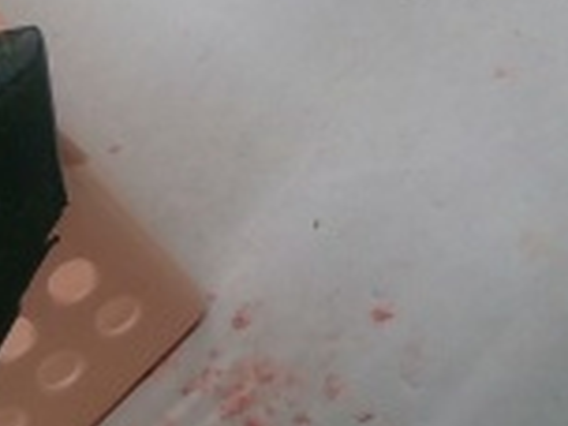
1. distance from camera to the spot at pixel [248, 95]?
22.2 cm
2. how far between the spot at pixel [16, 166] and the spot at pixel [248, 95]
13.3 cm
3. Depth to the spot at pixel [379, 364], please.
16.3 cm
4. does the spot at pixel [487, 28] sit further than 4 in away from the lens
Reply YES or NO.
YES
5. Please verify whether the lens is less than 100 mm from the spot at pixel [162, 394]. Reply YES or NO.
NO
